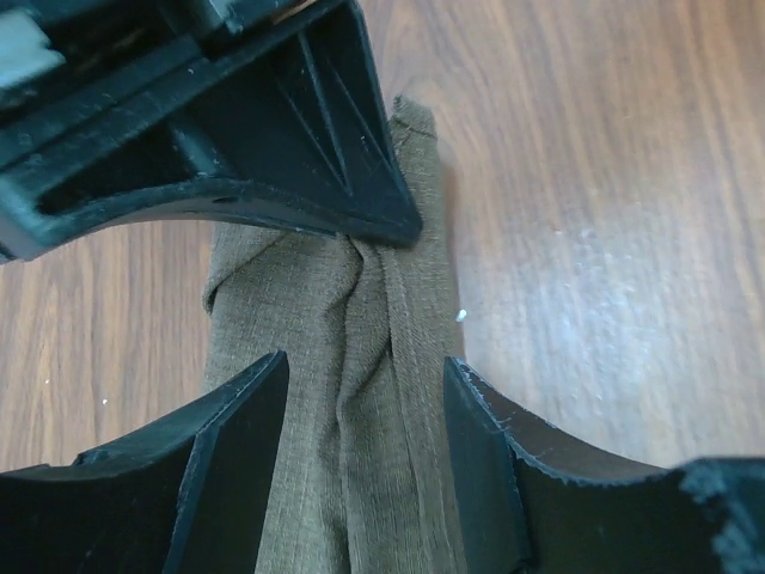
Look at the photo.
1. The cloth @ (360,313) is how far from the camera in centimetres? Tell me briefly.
19.1 centimetres from the camera.
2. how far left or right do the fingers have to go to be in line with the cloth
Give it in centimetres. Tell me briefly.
For the cloth: 0.4 centimetres to the left.
